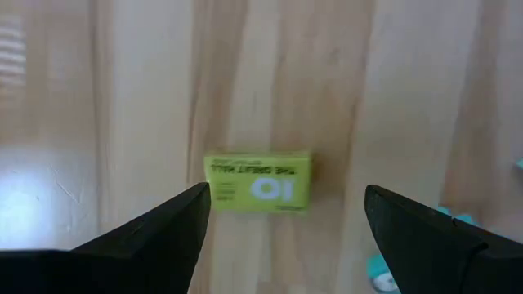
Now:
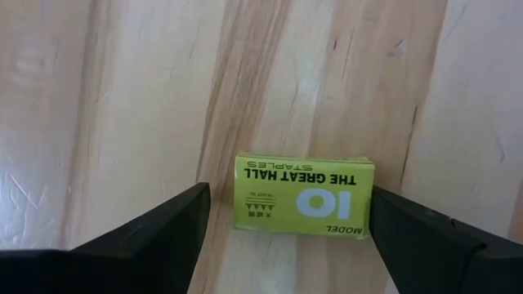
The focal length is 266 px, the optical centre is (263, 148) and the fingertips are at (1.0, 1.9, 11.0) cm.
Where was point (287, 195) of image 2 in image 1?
[244, 183]
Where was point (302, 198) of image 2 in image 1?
[256, 185]
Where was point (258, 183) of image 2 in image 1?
[221, 175]
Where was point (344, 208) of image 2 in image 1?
[287, 192]
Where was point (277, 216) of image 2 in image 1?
[238, 199]
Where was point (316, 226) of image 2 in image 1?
[268, 206]
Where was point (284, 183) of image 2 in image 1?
[241, 174]
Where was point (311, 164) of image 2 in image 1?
[260, 159]
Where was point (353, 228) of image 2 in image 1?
[294, 206]
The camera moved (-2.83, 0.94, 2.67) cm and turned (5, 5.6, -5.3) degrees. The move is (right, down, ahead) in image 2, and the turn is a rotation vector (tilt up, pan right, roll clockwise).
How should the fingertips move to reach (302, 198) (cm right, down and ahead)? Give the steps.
Same point in image 1: (256, 185)
Lens distortion: small
Corrected for the turn = (256, 185) rotated by (-5, -5.6, 5.3) degrees = (225, 207)
Parallax in x = 225 - 302 = -77 px
Pixels from centre = 225 - 263 = -38 px
Depth = (focal length * move right - pixels from centre * move ahead) / parallax = (266 * (-2.83) - (-38) * 2.67) / (-77) = (-752.78 - (-101.46)) / (-77) = -651.32 / (-77) = 8.5 cm
Right of the camera = (x - centre x) * depth / focal length = (302 - 263) * 8.5 / 266 = 1.2 cm
Down from the camera = (y - centre y) * depth / focal length = (198 - 148) * 8.5 / 266 = 1.6 cm
Offset = (right, down, depth) - fingertips = (1.2, 1.6, 8.5) - (1.0, 1.9, 11.0) = (0.2, -0.3, -2.5) cm
Between the fingers? maybe
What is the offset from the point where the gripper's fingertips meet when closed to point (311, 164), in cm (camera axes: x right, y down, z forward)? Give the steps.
Same point in image 1: (260, 159)
Lens distortion: small
Corrected for the turn = (260, 159) rotated by (-5, -5.6, 5.3) degrees = (232, 181)
Parallax in x = 232 - 311 = -79 px
Pixels from centre = 232 - 263 = -31 px
Depth = (focal length * move right - pixels from centre * move ahead) / parallax = (266 * (-2.83) - (-31) * 2.67) / (-79) = (-752.78 - (-82.77)) / (-79) = -670.01 / (-79) = 8.5 cm
Right of the camera = (x - centre x) * depth / focal length = (311 - 263) * 8.5 / 266 = 1.5 cm
Down from the camera = (y - centre y) * depth / focal length = (164 - 148) * 8.5 / 266 = 0.5 cm
Offset = (right, down, depth) - fingertips = (1.5, 0.5, 8.5) - (1.0, 1.9, 11.0) = (0.5, -1.4, -2.5) cm
Between the fingers? no
